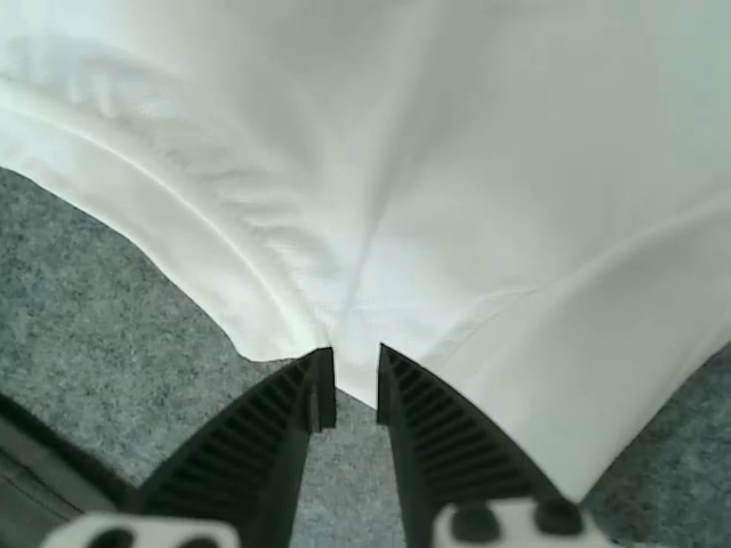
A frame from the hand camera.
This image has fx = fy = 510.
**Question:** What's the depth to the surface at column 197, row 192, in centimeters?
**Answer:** approx. 16.9 cm

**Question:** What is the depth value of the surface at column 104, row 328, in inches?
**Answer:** approx. 7.5 in

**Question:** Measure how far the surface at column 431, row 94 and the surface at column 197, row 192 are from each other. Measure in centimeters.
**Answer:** approx. 8.1 cm

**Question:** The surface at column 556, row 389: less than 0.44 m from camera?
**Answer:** yes

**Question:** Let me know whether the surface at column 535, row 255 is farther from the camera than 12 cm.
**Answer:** yes

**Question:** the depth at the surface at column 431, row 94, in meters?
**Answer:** approx. 0.157 m

